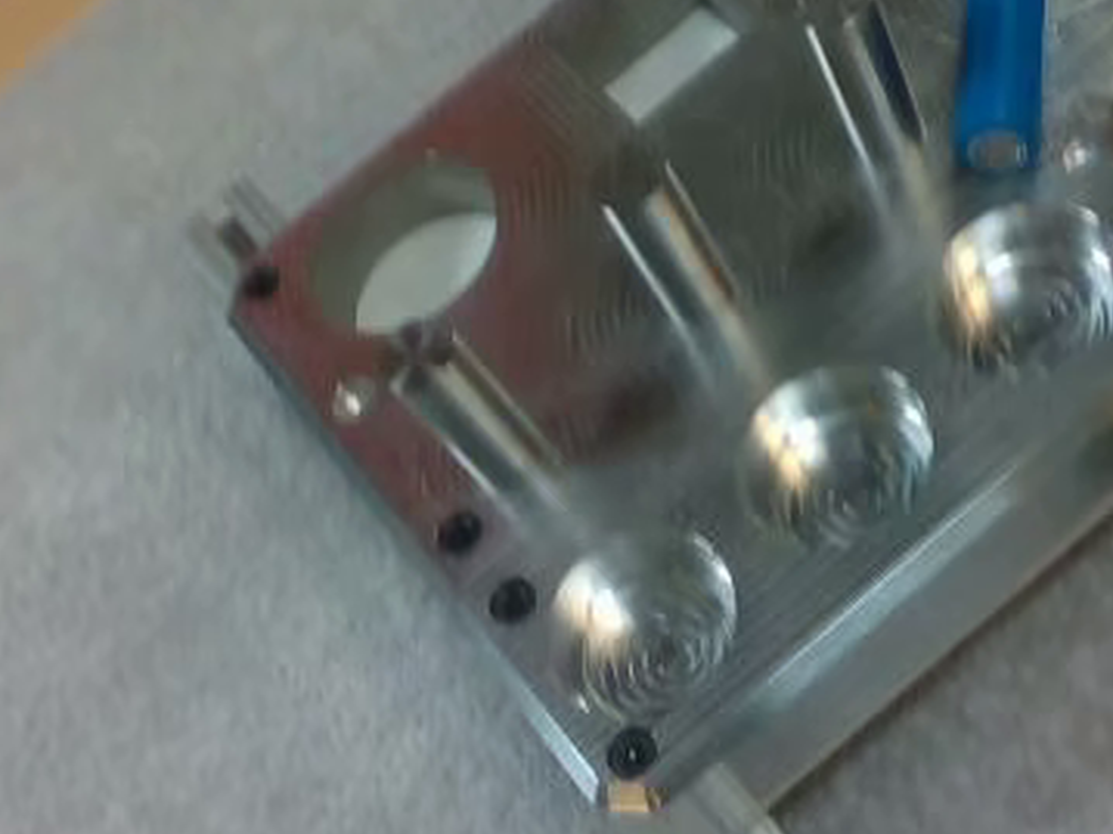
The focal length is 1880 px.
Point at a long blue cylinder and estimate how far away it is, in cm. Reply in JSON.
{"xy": [999, 94], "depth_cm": 38.9}
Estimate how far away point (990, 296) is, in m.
0.389
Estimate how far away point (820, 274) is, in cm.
40.4
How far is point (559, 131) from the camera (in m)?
0.445
